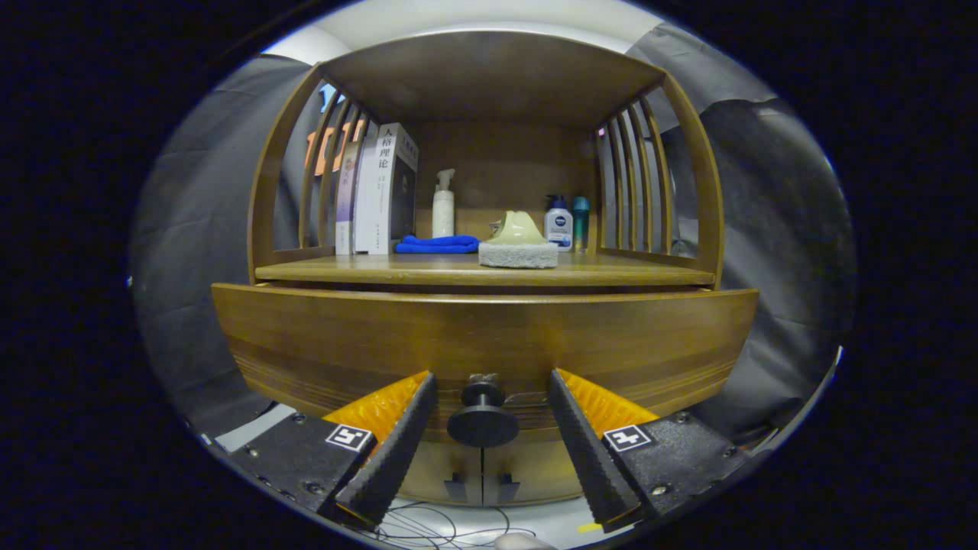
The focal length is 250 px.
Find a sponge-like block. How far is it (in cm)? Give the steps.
Position in the image: (535, 257)
Opposite edges: (478, 255), (557, 256)
Size in pixels = sqrt((557 - 478)^2 + (256 - 255)^2) = 79 px
Real size ≈ 6.7 cm
Depth = focal length * real size / size in pixels = 250 * 6.7 / 79 = 21.2 cm
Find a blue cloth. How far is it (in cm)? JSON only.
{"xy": [460, 243], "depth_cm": 39.5}
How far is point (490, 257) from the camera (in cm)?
20.8
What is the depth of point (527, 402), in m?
0.153
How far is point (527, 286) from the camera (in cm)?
18.3
